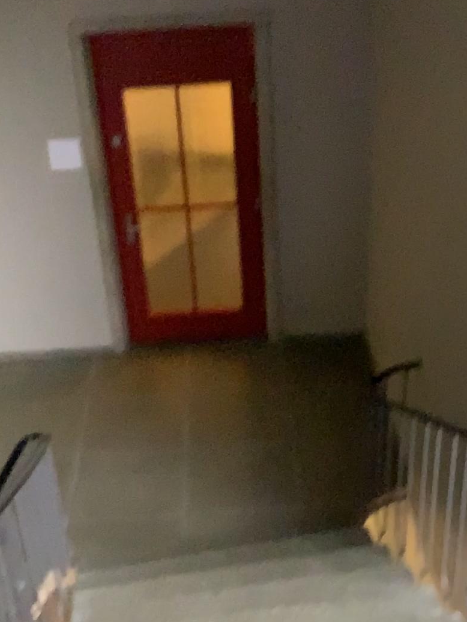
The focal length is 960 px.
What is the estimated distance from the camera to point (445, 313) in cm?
451

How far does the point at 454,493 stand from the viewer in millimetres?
4305

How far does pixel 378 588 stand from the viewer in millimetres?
4324

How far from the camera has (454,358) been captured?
176 inches

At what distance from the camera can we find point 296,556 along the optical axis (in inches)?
189

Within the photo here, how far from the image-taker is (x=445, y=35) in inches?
161
